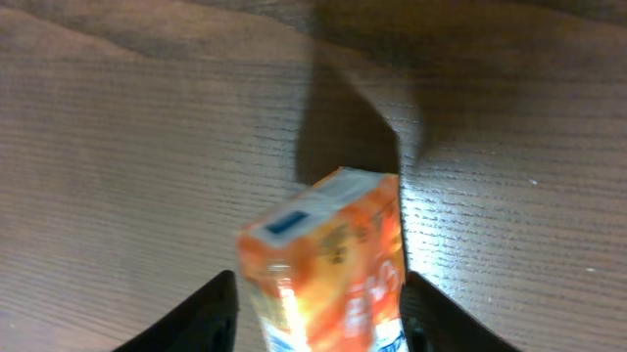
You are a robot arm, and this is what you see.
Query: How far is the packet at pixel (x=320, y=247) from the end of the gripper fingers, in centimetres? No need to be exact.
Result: about 2 cm
